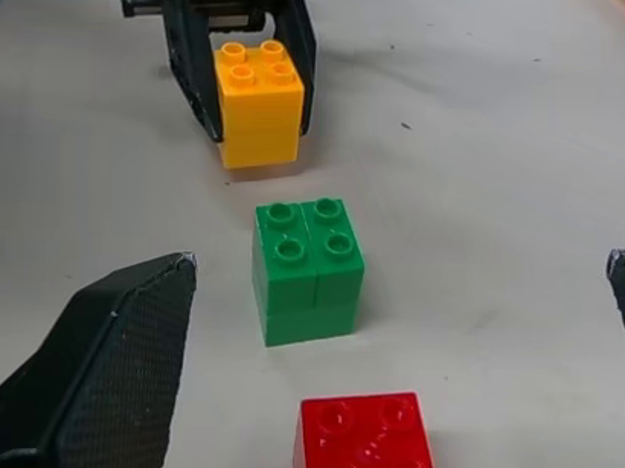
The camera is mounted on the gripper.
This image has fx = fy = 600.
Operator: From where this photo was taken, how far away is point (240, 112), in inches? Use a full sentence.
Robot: Point (240, 112) sits 9.0 in from the camera.
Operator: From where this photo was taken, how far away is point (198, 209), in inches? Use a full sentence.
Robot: Point (198, 209) appears at a camera distance of 9.4 in.
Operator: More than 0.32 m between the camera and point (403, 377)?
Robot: no
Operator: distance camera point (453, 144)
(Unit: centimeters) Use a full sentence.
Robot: The distance from the camera to point (453, 144) is 28.2 cm.
